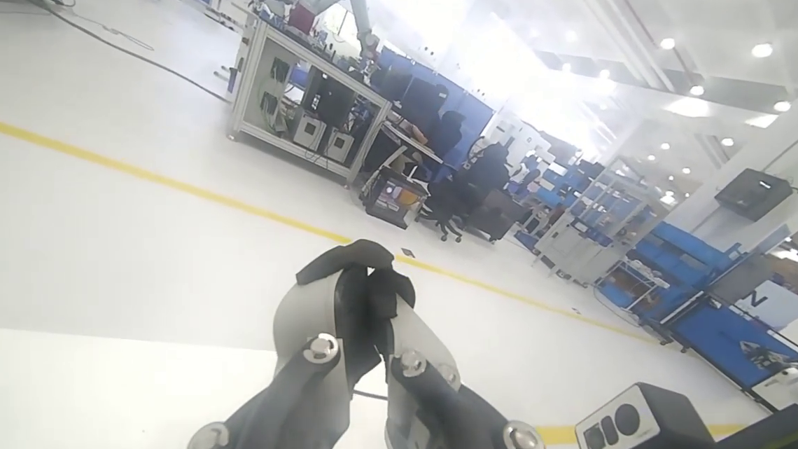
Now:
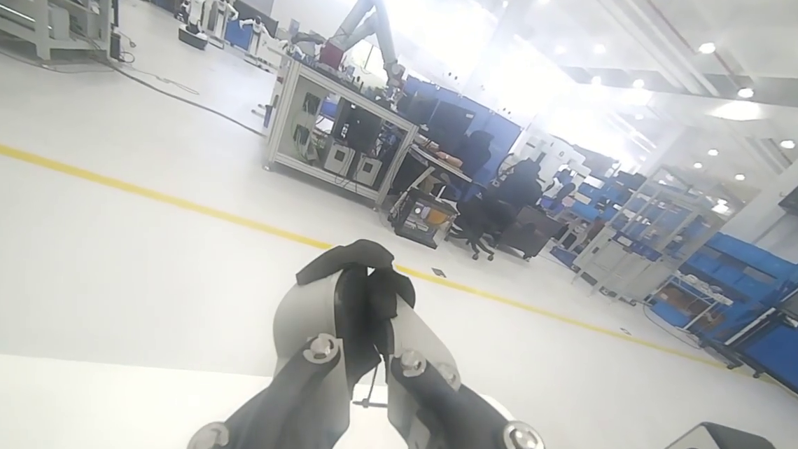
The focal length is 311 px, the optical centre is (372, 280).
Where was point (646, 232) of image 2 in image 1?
[601, 219]
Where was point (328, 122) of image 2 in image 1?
[298, 91]
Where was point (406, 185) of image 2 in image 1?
[378, 164]
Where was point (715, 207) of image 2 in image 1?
[662, 198]
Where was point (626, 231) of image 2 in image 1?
[583, 217]
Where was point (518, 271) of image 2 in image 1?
[483, 253]
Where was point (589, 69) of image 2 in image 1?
[561, 55]
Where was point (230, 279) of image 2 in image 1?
[193, 254]
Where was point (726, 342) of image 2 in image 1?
[662, 321]
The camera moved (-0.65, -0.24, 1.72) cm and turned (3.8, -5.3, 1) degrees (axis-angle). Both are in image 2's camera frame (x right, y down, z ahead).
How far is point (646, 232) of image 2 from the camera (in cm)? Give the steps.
In image 1: (601, 219)
Lens distortion: small
Without the rotation = (601, 219) rotated by (-3.8, 5.3, -1) degrees = (645, 232)
Disparity in x = 645 − 646 = -1 px, too small to triangulate
Estimated depth ≈ 487.5 cm
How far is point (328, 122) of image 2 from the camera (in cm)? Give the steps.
In image 1: (298, 91)
Lens distortion: small
Without the rotation = (298, 91) rotated by (-3.8, 5.3, -1) degrees = (327, 122)
Disparity in x = 327 − 328 = -1 px, too small to triangulate
Estimated depth ≈ 341.2 cm
